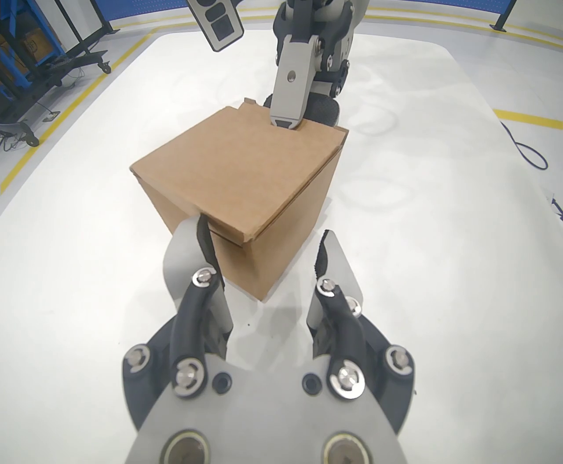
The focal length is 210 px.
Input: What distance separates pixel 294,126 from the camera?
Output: 13.1 cm
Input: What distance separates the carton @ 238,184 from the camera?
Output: 10.5 cm
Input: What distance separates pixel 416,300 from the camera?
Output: 15.2 cm
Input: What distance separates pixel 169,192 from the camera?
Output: 10.7 cm
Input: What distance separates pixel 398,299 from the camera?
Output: 15.3 cm
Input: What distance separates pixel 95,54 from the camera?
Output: 166.6 cm
